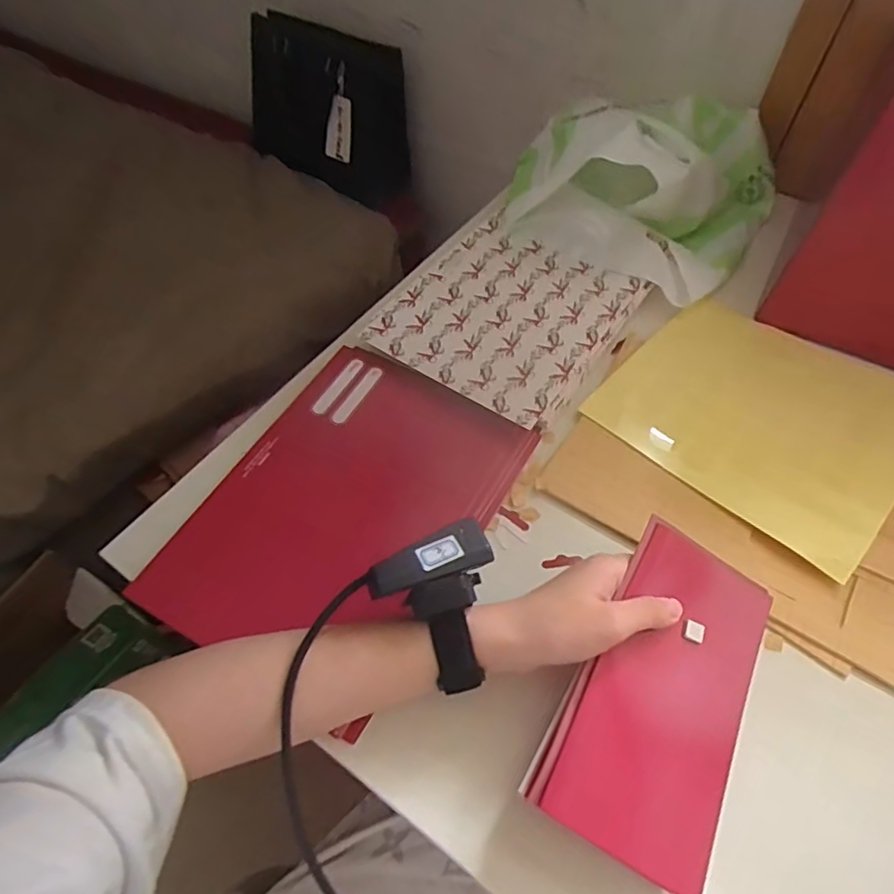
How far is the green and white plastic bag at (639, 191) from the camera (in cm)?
56.4
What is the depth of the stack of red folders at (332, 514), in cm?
42.5
